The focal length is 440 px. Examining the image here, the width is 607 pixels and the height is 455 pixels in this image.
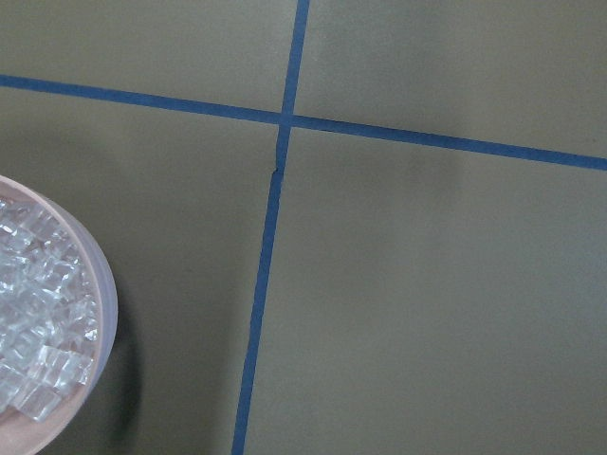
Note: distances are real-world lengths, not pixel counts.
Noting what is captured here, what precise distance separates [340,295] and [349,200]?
0.081 metres

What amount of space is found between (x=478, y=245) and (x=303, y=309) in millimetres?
158

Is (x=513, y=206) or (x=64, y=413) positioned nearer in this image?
(x=64, y=413)

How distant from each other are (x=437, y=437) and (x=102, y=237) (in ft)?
1.090

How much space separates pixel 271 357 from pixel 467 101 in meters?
0.274

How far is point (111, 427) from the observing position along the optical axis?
37.4cm

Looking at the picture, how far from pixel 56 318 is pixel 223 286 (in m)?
0.126

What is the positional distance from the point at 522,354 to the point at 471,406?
61 millimetres

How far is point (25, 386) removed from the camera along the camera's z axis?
31.6cm

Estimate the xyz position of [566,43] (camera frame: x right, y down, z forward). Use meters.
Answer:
(0.223, -0.156, 0.372)

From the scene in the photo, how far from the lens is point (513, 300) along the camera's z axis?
1.222 feet

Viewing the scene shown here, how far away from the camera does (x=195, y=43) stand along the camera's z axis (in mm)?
375

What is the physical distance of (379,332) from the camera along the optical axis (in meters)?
0.373

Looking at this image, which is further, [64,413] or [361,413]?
[361,413]

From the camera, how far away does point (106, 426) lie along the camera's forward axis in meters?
0.374

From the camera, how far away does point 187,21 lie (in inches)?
14.77

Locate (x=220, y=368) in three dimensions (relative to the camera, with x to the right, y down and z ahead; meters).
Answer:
(-0.072, 0.121, 0.374)

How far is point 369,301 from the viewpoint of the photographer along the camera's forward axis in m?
0.374

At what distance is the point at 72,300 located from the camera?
32.0 cm

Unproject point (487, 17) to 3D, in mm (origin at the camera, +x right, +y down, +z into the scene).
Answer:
(156, -178, 373)
